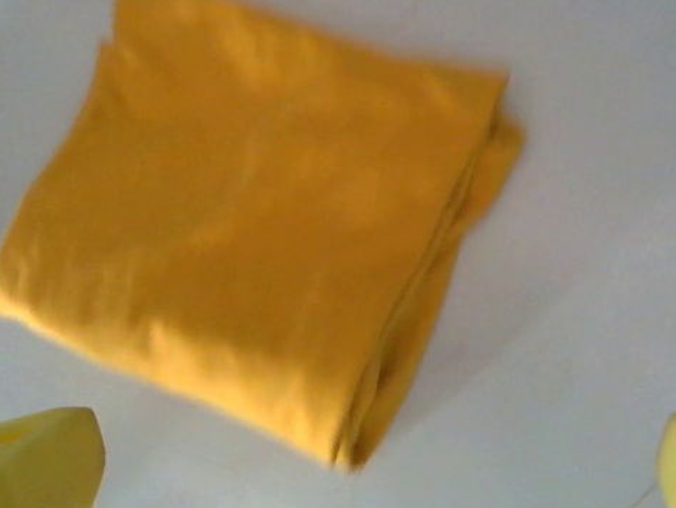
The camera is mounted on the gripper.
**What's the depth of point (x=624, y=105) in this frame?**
26.2 cm

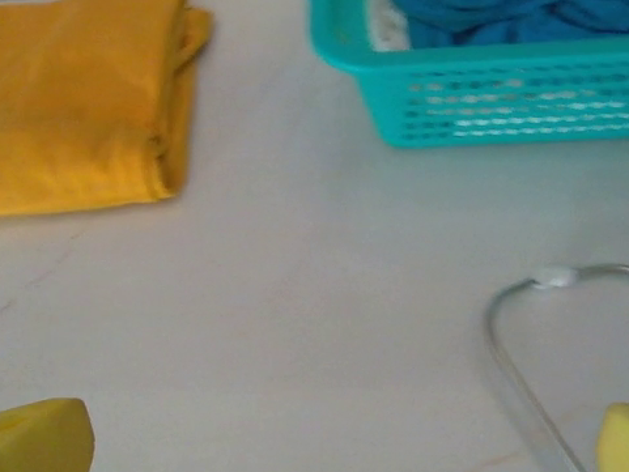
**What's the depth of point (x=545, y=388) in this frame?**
25.6 cm

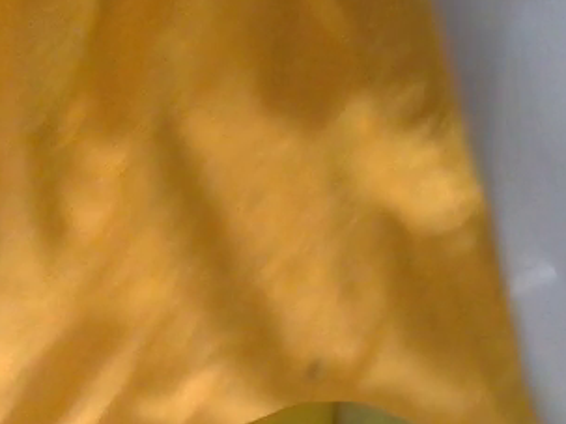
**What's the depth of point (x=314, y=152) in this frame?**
12.8 cm

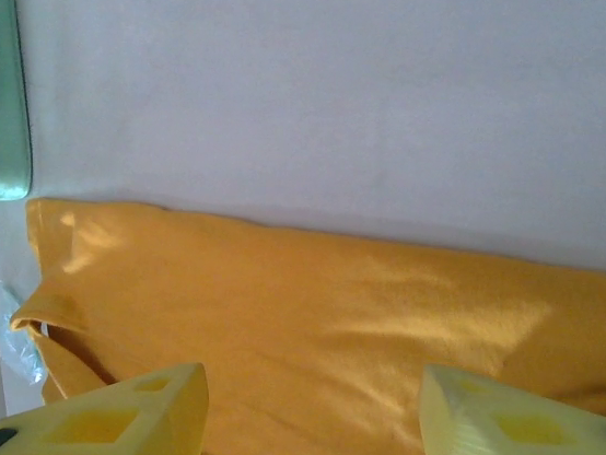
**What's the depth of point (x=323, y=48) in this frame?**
15.6 cm

